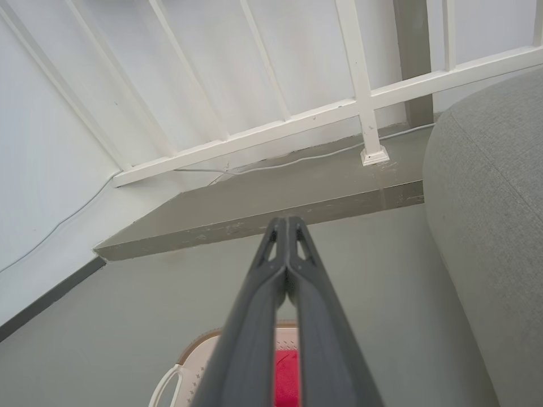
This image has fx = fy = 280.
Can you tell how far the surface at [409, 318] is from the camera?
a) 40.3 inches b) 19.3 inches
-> b
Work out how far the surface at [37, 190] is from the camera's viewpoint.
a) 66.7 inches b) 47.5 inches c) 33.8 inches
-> c
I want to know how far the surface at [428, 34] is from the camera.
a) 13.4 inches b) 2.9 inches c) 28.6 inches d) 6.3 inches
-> c
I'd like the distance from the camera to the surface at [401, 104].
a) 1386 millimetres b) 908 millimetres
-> b
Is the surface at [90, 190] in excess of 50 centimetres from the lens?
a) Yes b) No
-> a
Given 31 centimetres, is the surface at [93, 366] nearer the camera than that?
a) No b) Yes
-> a
